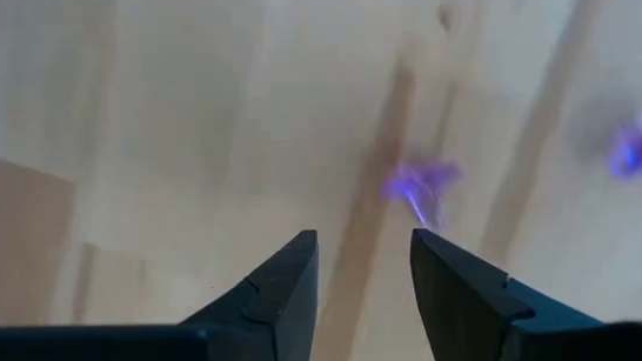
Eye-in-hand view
Find the depth of the small purple trinket @ (418,186). Measure in millimeters. Number only.
123
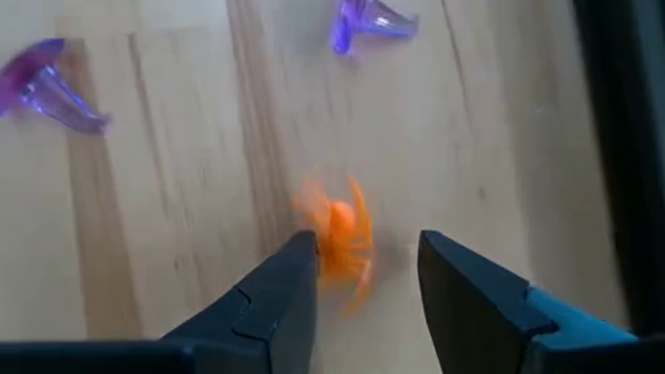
Find the depth of the orange spider @ (344,240). Measure in millimeters. Number only.
114
